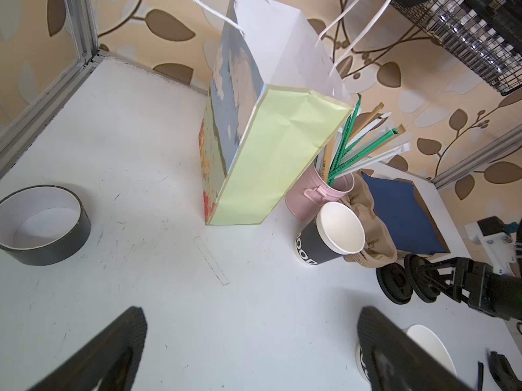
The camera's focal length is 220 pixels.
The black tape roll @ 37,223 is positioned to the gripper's left.
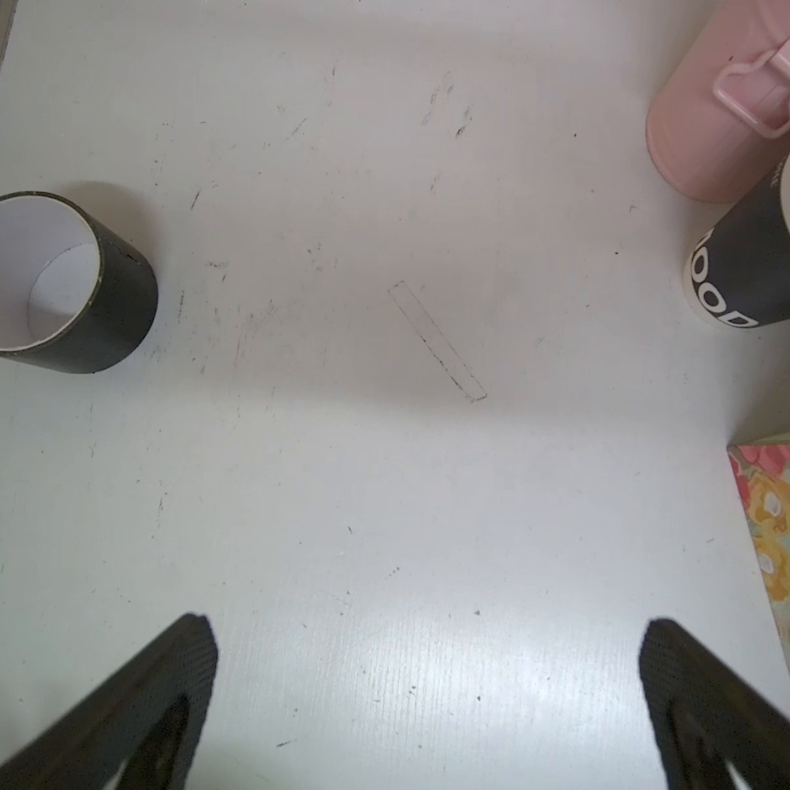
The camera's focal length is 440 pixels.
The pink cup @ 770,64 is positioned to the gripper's right.
